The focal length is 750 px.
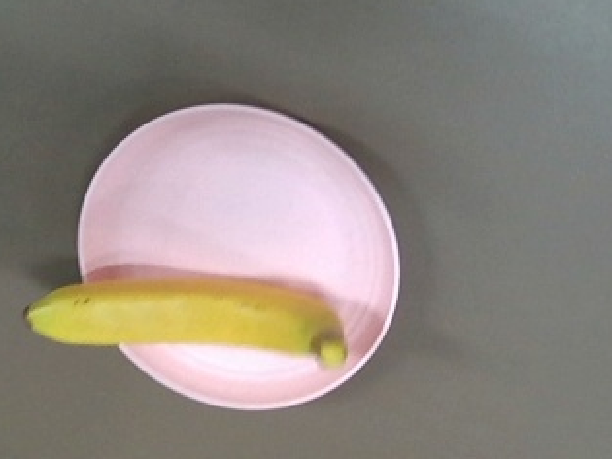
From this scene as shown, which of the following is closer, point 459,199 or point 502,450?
point 459,199

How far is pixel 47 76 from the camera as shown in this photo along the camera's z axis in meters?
0.449

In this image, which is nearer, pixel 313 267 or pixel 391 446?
pixel 313 267

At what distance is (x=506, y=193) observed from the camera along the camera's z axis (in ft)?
1.403

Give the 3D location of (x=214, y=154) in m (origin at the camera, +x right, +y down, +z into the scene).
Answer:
(-0.053, -0.044, 0.438)

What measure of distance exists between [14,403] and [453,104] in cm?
37.3

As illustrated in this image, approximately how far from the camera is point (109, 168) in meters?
0.443

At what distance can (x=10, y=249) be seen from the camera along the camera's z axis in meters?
0.496

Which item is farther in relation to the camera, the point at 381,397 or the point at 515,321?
the point at 381,397

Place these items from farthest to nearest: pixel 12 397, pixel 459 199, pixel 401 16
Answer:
pixel 12 397
pixel 459 199
pixel 401 16

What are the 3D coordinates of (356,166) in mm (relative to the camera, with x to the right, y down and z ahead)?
(28, -35, 416)

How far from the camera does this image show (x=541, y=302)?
446mm

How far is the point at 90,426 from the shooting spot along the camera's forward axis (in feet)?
1.758

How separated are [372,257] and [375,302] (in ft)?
0.092

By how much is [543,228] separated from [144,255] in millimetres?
240

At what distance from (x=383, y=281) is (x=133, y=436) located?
225 mm

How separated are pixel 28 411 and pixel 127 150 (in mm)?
228

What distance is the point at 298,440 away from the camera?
51.0cm

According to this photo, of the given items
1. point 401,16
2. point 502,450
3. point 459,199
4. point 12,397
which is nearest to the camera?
point 401,16

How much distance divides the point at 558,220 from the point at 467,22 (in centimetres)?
12.3

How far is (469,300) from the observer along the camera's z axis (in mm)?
454

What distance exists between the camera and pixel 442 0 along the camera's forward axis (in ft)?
1.303

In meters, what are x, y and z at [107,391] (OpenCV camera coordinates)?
(-0.139, 0.113, 0.523)
